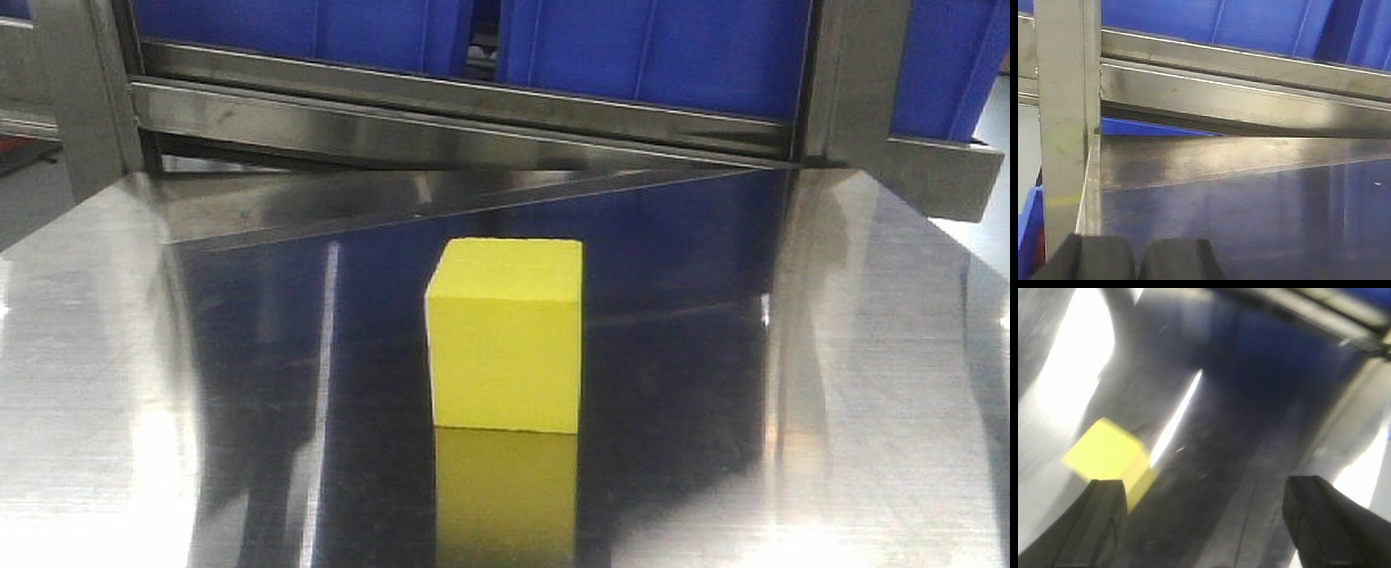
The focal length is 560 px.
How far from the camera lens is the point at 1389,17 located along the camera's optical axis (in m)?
0.694

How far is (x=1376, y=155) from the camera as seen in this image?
0.609m

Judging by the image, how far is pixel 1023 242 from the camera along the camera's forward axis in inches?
40.51

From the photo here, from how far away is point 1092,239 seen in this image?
11.3 cm

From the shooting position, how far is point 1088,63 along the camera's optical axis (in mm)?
579

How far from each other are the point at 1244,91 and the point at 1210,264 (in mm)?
522

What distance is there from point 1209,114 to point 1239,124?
4.1 cm

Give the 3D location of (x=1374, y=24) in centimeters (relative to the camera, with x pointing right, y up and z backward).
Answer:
(19.7, 13.6, -69.9)

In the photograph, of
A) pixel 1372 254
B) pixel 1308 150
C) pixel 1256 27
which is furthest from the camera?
pixel 1256 27

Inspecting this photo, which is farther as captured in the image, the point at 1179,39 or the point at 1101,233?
the point at 1179,39

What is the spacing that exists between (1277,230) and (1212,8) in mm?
341

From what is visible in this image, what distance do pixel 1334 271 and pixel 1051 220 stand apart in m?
0.359

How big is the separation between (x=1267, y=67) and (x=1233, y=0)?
3.67 inches

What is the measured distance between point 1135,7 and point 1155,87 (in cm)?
12.0

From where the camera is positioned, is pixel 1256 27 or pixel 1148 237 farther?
pixel 1256 27

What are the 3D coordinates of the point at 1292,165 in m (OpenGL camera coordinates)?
(0.083, -0.025, -0.554)

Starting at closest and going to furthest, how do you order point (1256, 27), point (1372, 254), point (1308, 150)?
point (1372, 254)
point (1308, 150)
point (1256, 27)

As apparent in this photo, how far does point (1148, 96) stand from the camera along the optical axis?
0.607 meters

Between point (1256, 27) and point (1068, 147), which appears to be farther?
point (1256, 27)

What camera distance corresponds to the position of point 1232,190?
49.4 cm

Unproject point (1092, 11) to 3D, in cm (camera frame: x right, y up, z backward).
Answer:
(-11.3, 13.1, -56.2)

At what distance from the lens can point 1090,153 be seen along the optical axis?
0.550 m

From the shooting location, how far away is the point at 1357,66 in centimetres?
69.3
